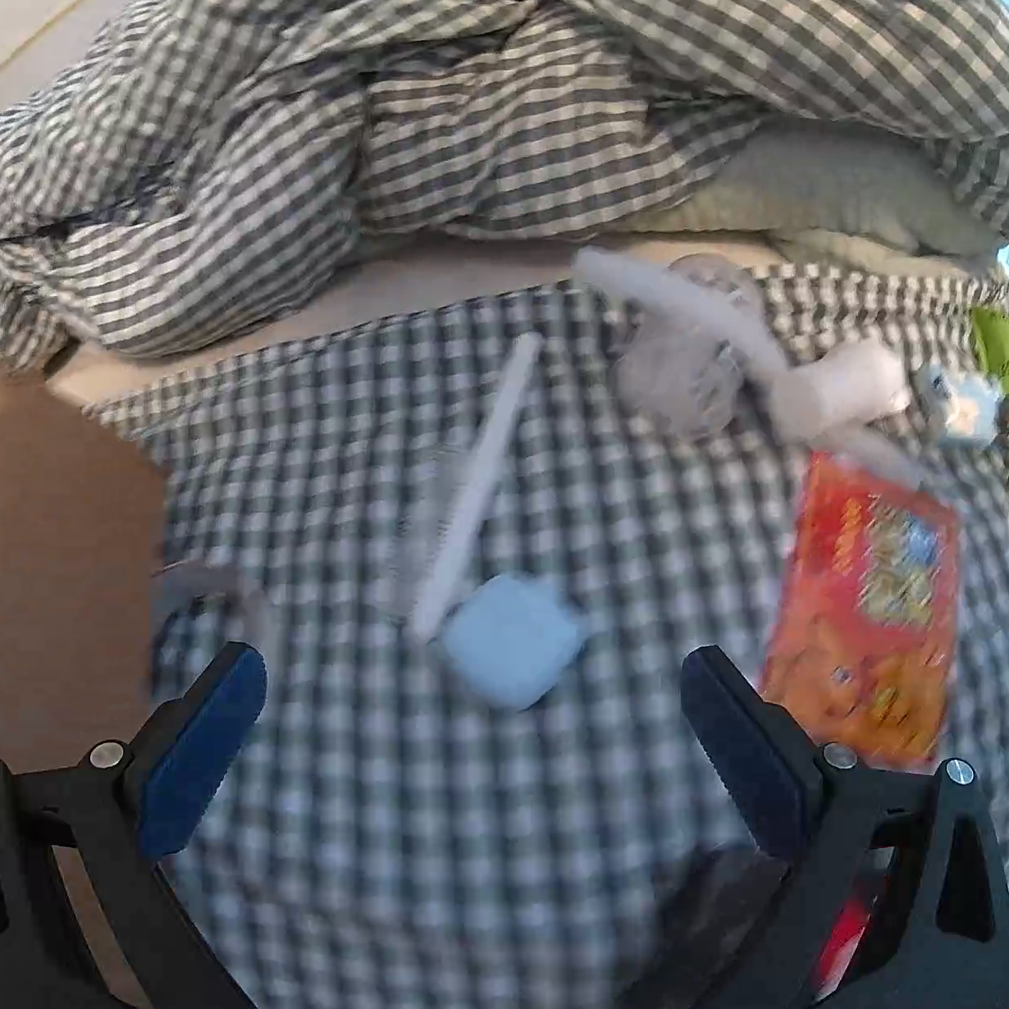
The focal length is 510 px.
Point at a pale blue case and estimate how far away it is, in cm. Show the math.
Pixel: (513, 650)
Edge pixels: (466, 683), (560, 596)
Size in pixels = sqrt((560 - 466)^2 + (683 - 596)^2) = 128 px
Real size ≈ 5.0 cm
Depth = focal length * real size / size in pixels = 510 * 5.0 / 128 = 19.9 cm
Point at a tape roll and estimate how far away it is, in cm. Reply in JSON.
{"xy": [207, 600], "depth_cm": 22.7}
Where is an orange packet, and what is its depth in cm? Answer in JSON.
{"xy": [864, 600], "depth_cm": 17.2}
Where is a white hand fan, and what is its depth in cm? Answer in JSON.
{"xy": [728, 353], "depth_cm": 19.9}
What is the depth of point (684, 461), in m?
0.227
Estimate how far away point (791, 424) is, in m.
0.192
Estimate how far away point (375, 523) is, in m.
0.237
